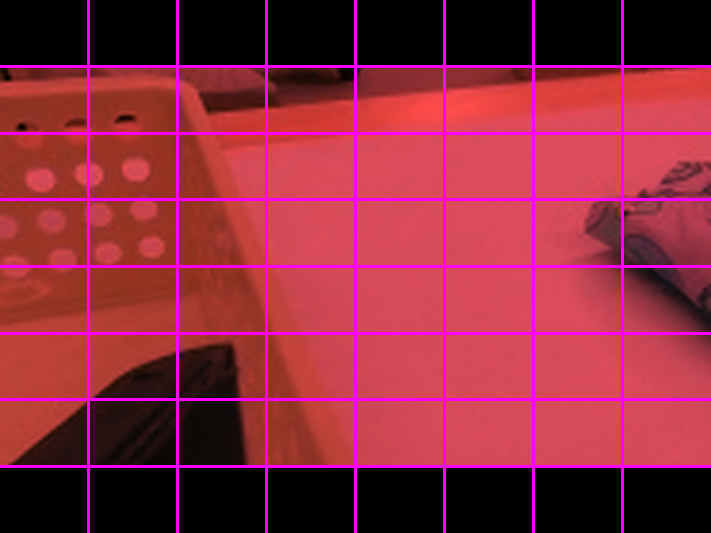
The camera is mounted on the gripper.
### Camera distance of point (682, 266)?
30.2 cm.

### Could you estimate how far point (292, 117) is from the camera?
53.0 cm.

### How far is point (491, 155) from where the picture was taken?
44.1 cm.

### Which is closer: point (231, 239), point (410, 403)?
Point (231, 239).

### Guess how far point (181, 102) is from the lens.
29.1 cm.

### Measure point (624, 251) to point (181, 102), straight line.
18.2 cm.

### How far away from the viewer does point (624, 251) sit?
34.1 cm.

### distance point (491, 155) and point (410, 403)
19.8 cm.

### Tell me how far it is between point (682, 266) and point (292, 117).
29.3 cm.

